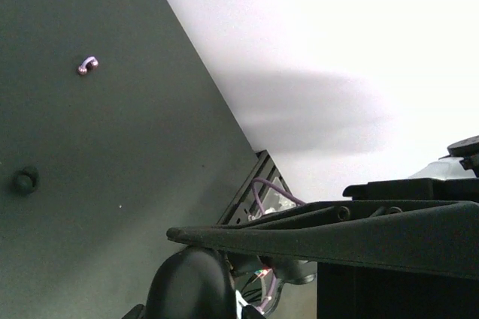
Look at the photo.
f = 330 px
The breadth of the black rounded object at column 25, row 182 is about 2 cm.
